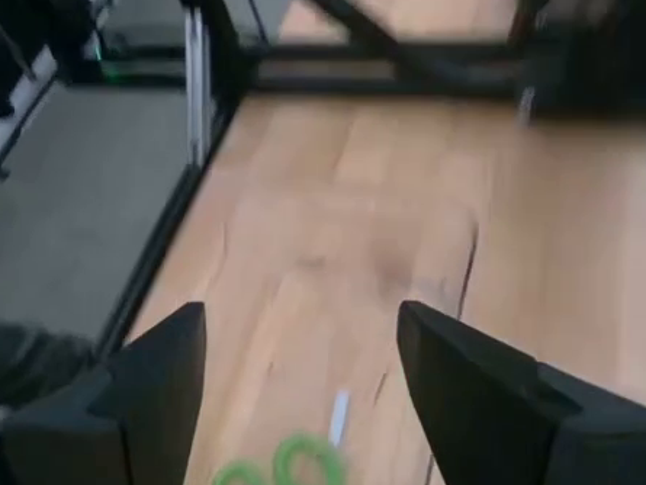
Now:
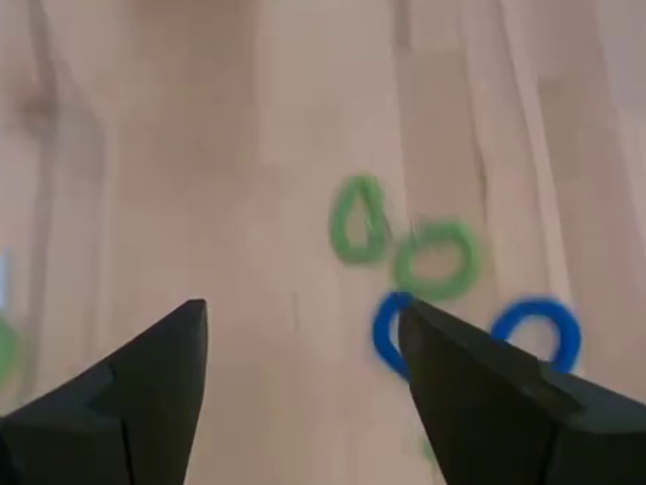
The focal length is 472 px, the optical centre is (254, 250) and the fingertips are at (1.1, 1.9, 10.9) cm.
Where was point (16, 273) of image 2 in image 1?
[356, 416]
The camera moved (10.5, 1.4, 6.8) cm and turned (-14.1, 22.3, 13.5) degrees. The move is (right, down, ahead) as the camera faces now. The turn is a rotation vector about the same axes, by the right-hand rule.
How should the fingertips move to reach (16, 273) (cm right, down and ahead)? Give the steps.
Same point in image 1: (356, 416)
Lens distortion: small
With the camera's turn undone = (356, 416) rotated by (14.1, -22.3, -13.5) degrees = (191, 286)
Disparity in x = 191 - 16 = 175 px
Pixels from centre = 191 - 254 = -63 px
Depth = (focal length · move right - pixels from centre · move ahead) / disparity = (472 · 10.5 - (-63) · 6.8) / 175 = (4956 - (-428.4)) / 175 = 5384.4 / 175 = 30.8 cm
Right of the camera ≈ -15.7 cm
Down from the camera ≈ 1.6 cm
From the fingertips = (right, down, depth) - fingertips = (-15.7, 1.6, 30.8) - (1.1, 1.9, 10.9) = (-16.8, -0.3, 19.9) cm
Would closing now pinch that exact spot? no
